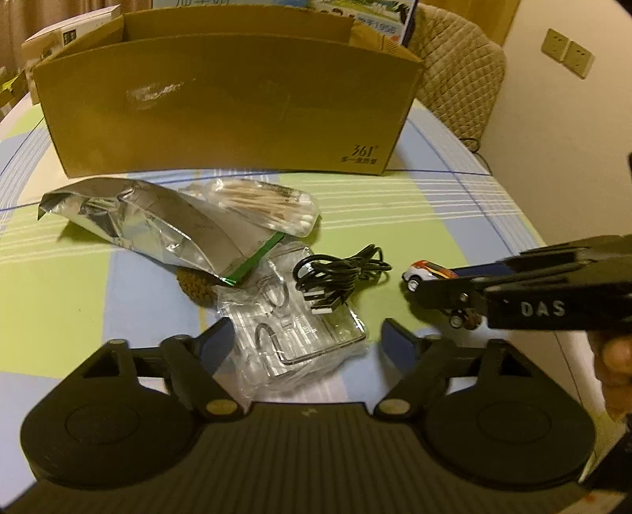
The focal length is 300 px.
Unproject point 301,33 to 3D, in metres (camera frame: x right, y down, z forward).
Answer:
(-0.010, -0.295, 0.320)

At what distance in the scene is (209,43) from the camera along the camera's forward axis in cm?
15.8

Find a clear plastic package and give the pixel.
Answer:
(300, 332)

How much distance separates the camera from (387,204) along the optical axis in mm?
267

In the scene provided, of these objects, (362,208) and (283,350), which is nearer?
(283,350)

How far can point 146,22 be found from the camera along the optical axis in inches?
10.11

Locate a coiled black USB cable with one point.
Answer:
[340, 277]

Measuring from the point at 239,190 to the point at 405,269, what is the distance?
0.450 feet

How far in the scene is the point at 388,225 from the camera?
250 millimetres

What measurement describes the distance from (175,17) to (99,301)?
1.170 ft

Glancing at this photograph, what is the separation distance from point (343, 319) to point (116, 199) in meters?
0.154

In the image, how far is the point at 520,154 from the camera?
2.223 ft

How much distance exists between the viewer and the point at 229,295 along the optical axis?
0.168m

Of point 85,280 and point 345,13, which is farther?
point 345,13

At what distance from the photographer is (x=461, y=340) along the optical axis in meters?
0.189

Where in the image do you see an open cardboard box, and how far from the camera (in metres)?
(229,103), 0.202 metres

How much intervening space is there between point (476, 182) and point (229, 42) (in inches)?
12.84

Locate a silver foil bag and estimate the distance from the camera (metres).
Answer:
(158, 225), 0.149 metres

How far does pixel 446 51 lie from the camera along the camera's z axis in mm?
554

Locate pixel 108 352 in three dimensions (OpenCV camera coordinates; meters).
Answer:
(-0.066, 0.033, 0.076)

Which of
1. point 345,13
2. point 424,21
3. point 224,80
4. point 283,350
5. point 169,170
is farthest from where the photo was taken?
point 424,21
